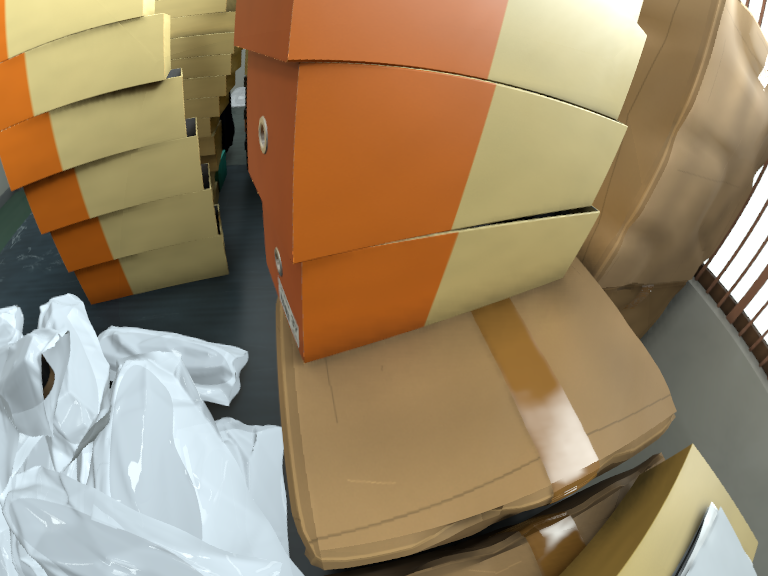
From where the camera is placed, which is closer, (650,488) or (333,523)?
(333,523)

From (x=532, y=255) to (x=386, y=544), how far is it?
237 millimetres

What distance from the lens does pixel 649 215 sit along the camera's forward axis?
1.048ft

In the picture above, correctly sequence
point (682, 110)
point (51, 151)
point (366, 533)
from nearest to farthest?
point (366, 533) → point (682, 110) → point (51, 151)

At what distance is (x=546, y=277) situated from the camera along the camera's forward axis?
31.2 centimetres

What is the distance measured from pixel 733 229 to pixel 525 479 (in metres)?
0.793

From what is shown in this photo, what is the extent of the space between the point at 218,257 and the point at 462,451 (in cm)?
51.2

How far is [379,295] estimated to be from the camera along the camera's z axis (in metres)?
0.202

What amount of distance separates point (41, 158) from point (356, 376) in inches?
19.35

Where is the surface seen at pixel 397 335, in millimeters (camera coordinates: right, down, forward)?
(10, 35, 247)

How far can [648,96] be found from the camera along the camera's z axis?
10.29 inches

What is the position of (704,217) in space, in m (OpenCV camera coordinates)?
(0.525, -0.115, 0.366)

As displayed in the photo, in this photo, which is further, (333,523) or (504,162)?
(504,162)

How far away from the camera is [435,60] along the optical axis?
0.372 ft

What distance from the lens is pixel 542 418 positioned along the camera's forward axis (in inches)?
8.27

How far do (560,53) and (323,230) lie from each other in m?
0.167

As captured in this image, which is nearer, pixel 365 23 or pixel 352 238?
pixel 365 23

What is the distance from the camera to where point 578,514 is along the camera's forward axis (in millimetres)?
202

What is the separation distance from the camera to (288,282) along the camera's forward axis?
0.200 meters

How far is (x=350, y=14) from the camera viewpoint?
8.5cm

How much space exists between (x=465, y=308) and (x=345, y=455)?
0.150m

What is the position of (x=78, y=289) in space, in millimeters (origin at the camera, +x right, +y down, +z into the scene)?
(-602, 3, 472)

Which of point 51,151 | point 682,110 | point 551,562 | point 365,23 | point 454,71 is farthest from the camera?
point 51,151
